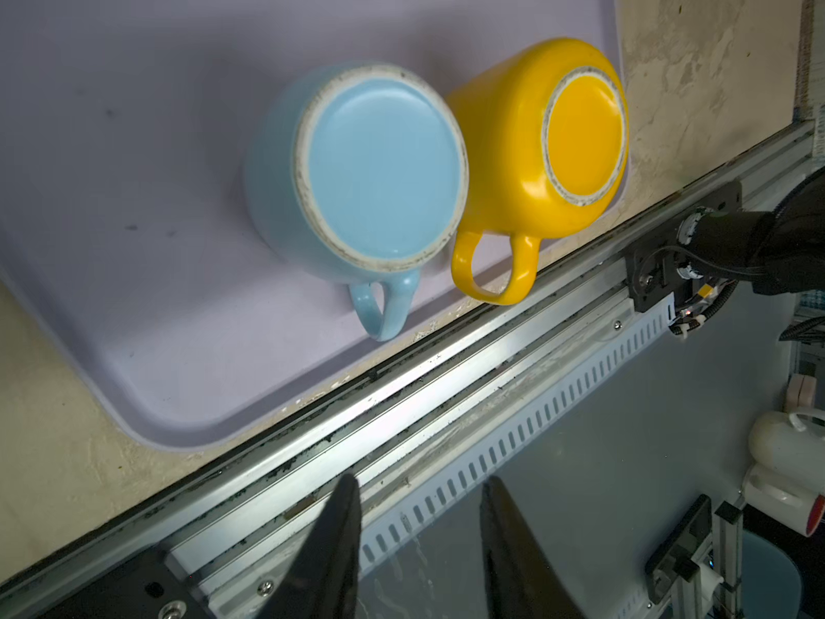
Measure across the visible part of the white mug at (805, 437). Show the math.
Physical size ≈ 10.3 cm
Endpoints: (786, 476), (819, 410)
Apparent size = √((819 − 786)² + (476 − 410)²) = 74 px
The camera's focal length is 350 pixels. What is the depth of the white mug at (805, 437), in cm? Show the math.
Depth = focal length × physical size ÷ apparent size = 350 × 10.3 ÷ 74 = 48.7 cm
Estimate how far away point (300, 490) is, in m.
0.23
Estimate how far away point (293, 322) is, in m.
0.20
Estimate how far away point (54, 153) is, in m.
0.14
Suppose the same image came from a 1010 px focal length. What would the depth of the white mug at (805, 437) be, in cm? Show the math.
Depth = focal length × physical size ÷ apparent size = 1010 × 10.3 ÷ 74 = 140.6 cm
